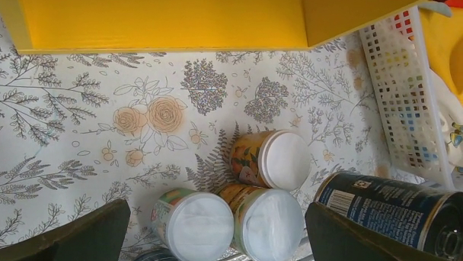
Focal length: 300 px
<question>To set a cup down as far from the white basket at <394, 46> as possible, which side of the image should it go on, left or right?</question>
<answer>left</answer>
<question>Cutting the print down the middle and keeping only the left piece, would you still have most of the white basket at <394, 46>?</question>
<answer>no</answer>
